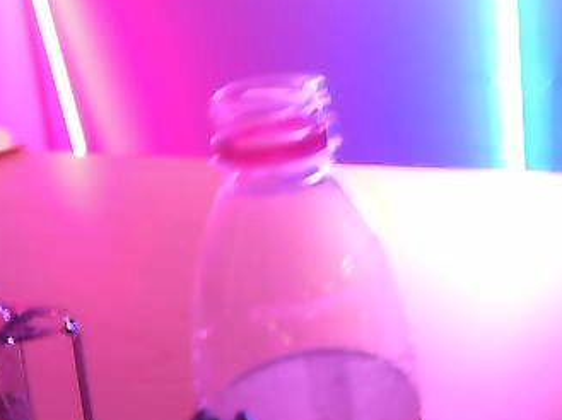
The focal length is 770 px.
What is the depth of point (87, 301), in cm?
62.4
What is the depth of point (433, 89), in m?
2.05
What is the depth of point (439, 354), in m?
0.48
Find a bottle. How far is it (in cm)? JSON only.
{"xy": [301, 345], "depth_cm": 20.4}
